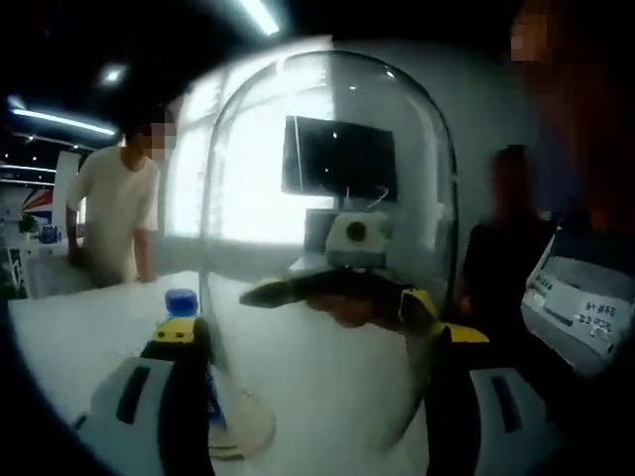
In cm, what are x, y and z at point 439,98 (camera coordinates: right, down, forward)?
(77.4, -88.9, 104.3)

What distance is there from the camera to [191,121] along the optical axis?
1.768 metres

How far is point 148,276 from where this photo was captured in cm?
80.2

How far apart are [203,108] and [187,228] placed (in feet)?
4.279

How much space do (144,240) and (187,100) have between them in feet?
7.077

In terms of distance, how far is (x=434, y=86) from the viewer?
41.27 inches

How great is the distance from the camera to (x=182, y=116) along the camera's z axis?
72.51 inches

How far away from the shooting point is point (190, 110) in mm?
1802

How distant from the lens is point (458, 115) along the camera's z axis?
1004mm

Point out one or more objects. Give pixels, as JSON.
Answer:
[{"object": "dark flat monitor", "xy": [339, 159]}, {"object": "white worktop", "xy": [89, 337]}, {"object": "clear dome cover", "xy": [327, 198]}, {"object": "cream shirt", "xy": [109, 213]}]

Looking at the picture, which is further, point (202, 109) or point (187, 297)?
point (202, 109)

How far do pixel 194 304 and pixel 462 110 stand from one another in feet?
5.244

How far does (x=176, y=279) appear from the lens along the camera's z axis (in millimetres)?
945

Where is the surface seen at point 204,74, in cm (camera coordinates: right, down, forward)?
(-150.2, -199.0, 179.3)

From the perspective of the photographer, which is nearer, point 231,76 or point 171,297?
point 171,297

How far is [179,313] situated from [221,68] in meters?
2.728

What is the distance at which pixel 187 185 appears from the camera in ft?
5.661
